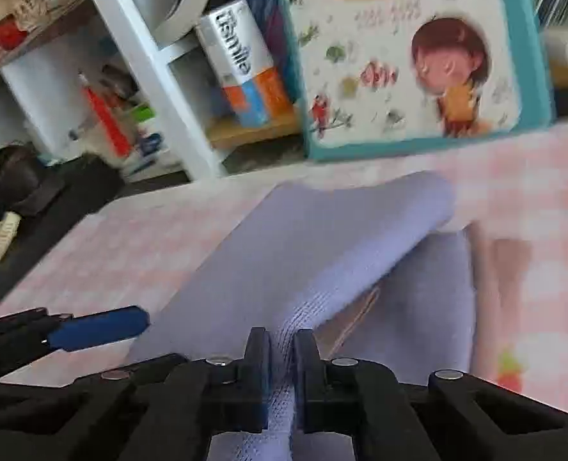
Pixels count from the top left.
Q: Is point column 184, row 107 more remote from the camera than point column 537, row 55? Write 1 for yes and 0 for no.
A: 1
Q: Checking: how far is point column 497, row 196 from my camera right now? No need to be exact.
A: 32 cm or so.
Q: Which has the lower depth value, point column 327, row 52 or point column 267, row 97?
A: Point column 327, row 52, by the look of it.
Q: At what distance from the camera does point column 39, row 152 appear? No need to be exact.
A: Around 90 cm.
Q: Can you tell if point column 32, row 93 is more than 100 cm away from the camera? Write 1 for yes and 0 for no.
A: 0
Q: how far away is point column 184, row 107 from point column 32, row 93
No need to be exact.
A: My estimate is 46 cm.
